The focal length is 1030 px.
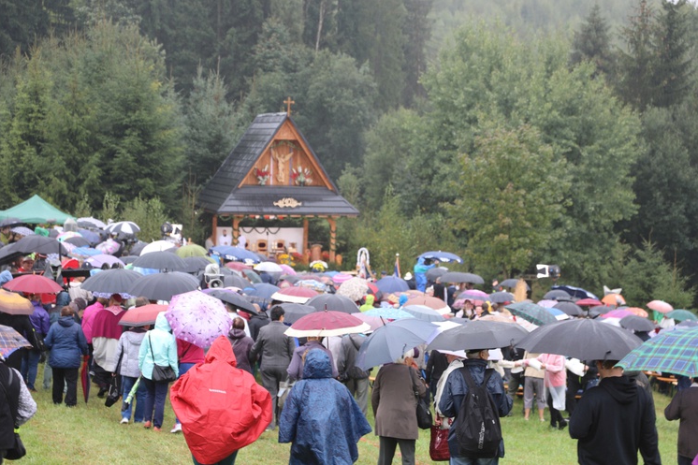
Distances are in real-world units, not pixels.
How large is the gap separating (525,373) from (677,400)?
676 cm

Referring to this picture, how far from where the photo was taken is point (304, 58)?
6693cm

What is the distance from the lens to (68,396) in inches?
517

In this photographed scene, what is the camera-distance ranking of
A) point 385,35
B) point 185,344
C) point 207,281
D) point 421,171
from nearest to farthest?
1. point 185,344
2. point 207,281
3. point 421,171
4. point 385,35

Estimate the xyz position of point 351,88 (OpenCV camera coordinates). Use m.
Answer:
(0.15, -9.16, 65.25)

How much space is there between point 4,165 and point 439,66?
89.1 feet

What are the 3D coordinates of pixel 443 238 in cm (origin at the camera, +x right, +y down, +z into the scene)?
(387, 23, 4228)

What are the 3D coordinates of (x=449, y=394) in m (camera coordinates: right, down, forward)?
(0.81, 1.31, 8.31)

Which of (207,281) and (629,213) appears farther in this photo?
(629,213)

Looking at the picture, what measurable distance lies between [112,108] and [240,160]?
5.19m

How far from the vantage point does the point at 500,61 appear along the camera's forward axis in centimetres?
4875

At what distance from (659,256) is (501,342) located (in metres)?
34.8

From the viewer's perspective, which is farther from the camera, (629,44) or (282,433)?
(629,44)

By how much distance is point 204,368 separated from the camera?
796 cm

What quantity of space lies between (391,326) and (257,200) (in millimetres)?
28342

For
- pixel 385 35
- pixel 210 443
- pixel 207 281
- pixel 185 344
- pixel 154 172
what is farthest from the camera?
pixel 385 35

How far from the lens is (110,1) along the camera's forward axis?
207ft

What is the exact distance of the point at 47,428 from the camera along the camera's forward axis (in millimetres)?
11631

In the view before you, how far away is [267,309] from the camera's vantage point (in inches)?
640

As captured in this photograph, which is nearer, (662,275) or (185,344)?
(185,344)

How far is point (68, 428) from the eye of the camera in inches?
459

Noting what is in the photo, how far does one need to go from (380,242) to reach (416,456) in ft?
80.7

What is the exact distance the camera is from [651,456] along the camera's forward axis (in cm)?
747
